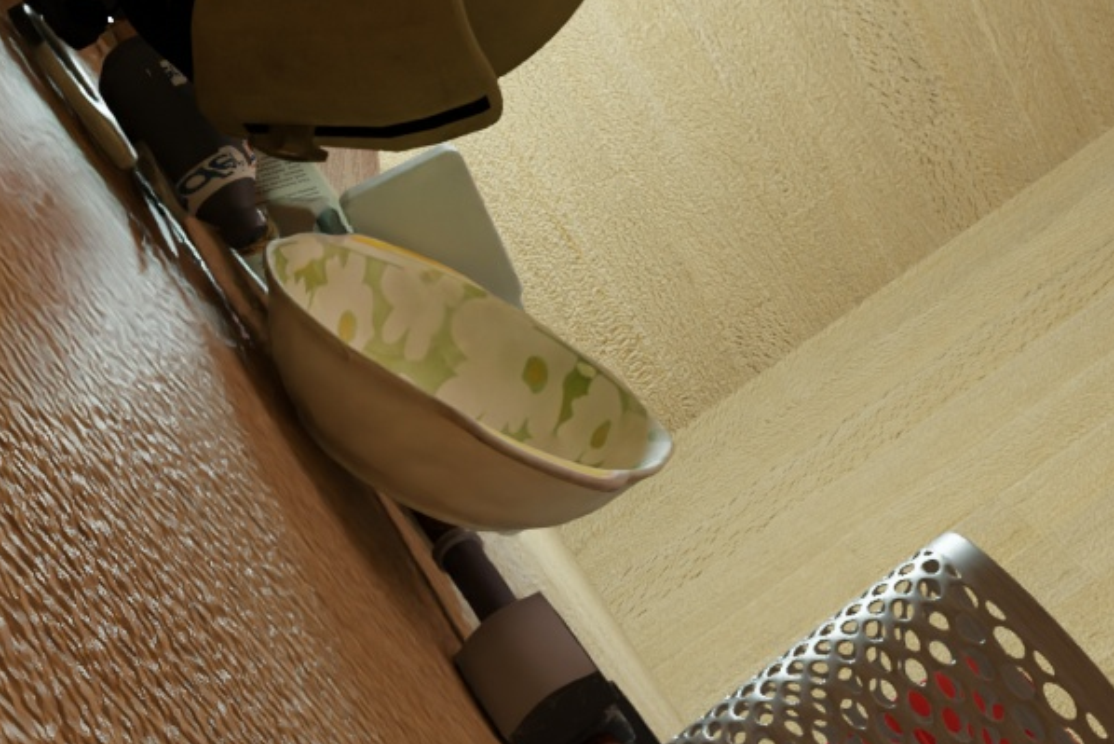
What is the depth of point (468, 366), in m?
0.690
